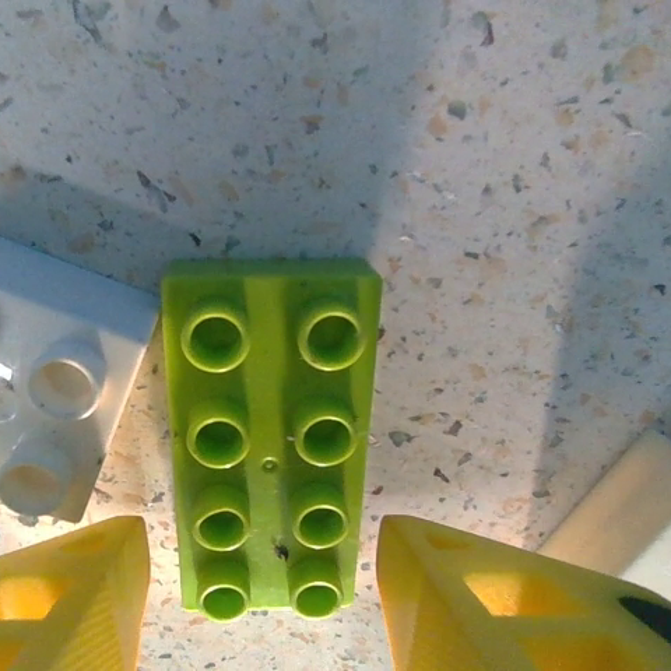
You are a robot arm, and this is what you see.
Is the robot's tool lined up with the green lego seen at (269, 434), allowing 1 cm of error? no
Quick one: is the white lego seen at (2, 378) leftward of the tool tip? yes
